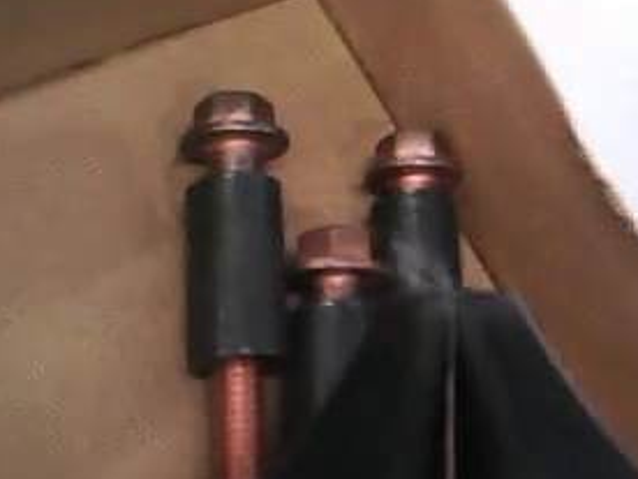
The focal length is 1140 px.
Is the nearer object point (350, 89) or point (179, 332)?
point (179, 332)

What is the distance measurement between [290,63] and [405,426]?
0.544 ft

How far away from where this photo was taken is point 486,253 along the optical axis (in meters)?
0.24

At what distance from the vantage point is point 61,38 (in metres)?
0.21

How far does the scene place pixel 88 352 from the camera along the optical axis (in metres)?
0.21

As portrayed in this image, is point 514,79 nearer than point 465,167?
Yes

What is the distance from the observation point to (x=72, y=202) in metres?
0.22

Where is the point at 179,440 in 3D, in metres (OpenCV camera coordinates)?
(-0.024, 0.035, 0.213)

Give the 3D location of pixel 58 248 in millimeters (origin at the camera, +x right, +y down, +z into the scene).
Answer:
(-46, 1, 214)

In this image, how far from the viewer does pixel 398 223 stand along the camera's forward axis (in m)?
0.23

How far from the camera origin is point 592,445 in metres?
0.09

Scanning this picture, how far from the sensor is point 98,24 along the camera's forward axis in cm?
20.9

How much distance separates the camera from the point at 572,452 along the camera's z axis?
85 mm

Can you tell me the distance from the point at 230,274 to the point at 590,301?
0.07 meters

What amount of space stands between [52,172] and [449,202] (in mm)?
78

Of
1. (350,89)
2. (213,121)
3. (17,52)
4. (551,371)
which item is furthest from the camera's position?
(350,89)

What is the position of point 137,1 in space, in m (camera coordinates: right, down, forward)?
(-0.033, -0.043, 0.208)

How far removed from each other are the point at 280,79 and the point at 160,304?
5.6cm

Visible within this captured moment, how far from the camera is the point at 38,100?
0.724ft

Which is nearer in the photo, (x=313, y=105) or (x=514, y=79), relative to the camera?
(x=514, y=79)

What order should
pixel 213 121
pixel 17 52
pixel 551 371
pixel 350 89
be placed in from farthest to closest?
1. pixel 350 89
2. pixel 213 121
3. pixel 17 52
4. pixel 551 371

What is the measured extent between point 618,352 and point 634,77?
0.11 m
